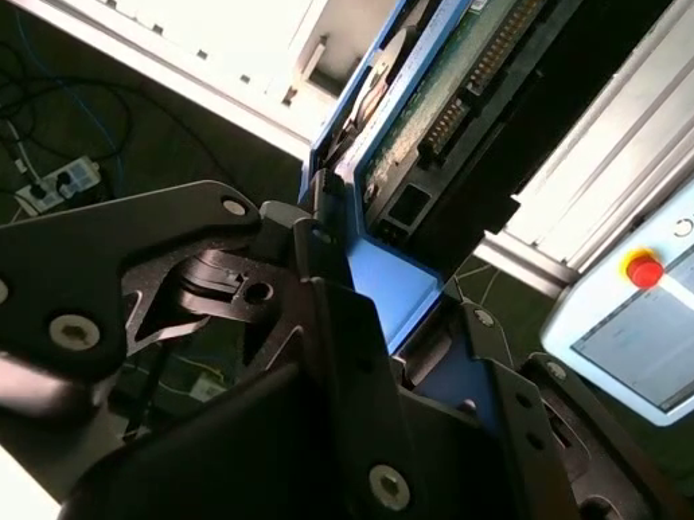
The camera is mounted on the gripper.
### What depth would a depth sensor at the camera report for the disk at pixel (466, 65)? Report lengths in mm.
Approximately 123 millimeters.

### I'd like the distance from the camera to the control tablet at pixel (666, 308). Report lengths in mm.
Approximately 538 millimeters.

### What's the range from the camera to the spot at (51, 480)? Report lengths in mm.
Approximately 60 millimeters.

